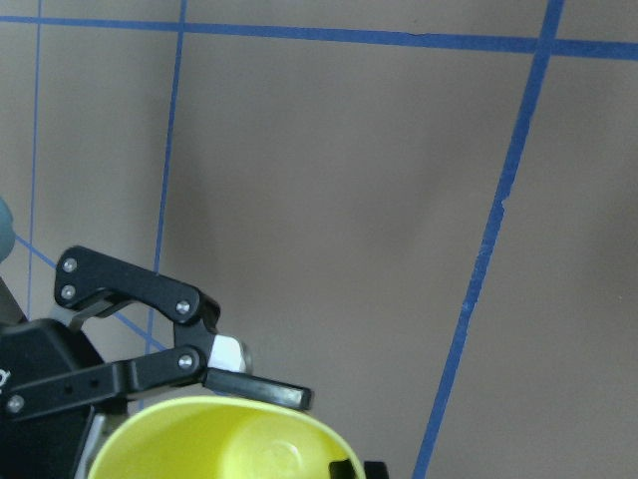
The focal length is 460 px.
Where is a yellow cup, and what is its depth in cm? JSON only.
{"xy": [202, 436], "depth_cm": 19.0}
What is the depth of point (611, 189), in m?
0.28
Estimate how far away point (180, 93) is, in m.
0.55
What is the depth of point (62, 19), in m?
0.71
